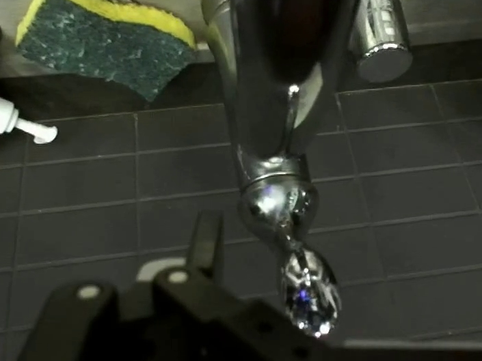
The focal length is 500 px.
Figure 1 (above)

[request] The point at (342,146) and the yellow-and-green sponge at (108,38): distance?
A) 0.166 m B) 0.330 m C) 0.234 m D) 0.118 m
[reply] C
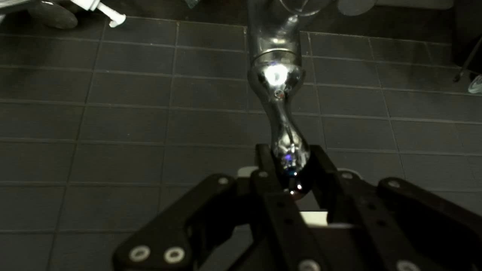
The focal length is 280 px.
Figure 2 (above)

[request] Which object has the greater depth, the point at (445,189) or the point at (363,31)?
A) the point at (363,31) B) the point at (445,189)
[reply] A
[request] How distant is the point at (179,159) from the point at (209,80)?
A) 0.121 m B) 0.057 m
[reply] A
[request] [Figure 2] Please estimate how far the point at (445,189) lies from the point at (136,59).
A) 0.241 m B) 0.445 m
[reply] B
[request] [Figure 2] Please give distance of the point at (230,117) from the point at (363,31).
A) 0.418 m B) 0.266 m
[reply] B
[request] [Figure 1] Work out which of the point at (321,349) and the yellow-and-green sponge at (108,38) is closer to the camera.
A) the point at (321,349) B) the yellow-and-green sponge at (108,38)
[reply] A
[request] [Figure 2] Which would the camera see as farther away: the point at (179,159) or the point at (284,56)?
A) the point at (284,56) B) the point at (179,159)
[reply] B
